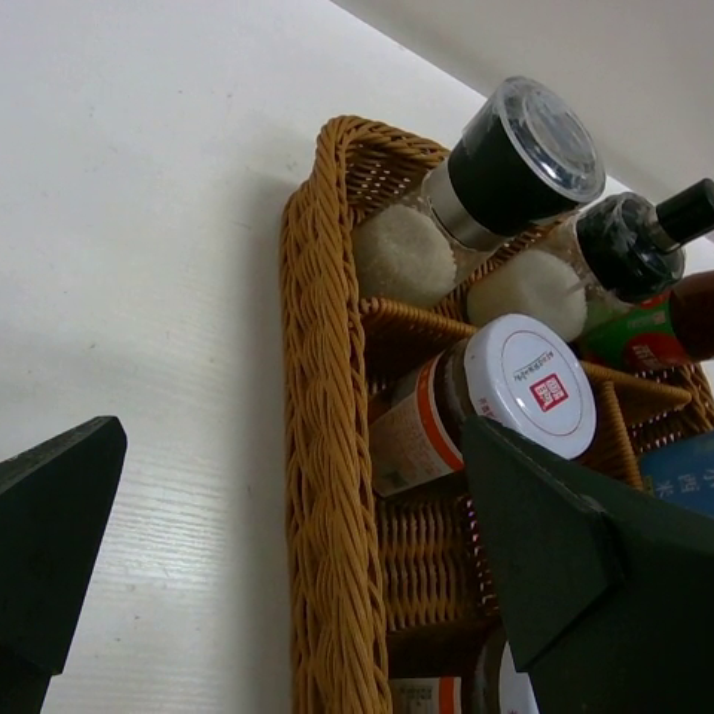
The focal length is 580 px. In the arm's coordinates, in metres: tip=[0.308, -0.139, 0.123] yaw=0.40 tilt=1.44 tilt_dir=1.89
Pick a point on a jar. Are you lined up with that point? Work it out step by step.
Jar: at (513, 375)
Where the gripper would land, going straight down: (156, 529)
Offset right in the image: about 0.098 m
Offset up in the image: about 0.047 m
Image right, in the arm's axes = (cos(yaw), sin(yaw)) = (cos(0.40), sin(0.40)) = (0.921, 0.389)
Image up, in the arm's axes = (-sin(yaw), cos(yaw)) = (-0.389, 0.921)
Move = offset right * image right + offset up * image up = 0.098 * (0.921, 0.389) + 0.047 * (-0.389, 0.921) = (0.072, 0.081) m
Goal = tip + move = (0.308, -0.139) + (0.072, 0.081) = (0.380, -0.058) m
Distance to move = sqrt(0.072^2 + 0.081^2) = 0.108 m
Lined up (within 0.02 m)? 0.108 >= 0.02, so no
